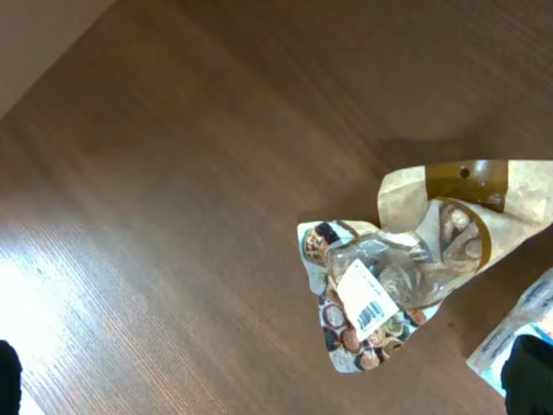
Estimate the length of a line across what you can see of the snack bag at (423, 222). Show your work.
True span: about 10.5 cm
Endpoints: (395, 172), (459, 286)
Span in pixels = sqrt((459 - 395)^2 + (286 - 172)^2) = 131 px
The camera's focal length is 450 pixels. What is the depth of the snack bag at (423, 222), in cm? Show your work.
Depth = focal length * true span / span in pixels = 450 * 10.5 / 131 = 36.1 cm
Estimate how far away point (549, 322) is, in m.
0.316
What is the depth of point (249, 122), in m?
0.440
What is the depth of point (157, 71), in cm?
46.5
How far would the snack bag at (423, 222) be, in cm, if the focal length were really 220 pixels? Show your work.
Depth = focal length * true span / span in pixels = 220 * 10.5 / 131 = 17.6 cm
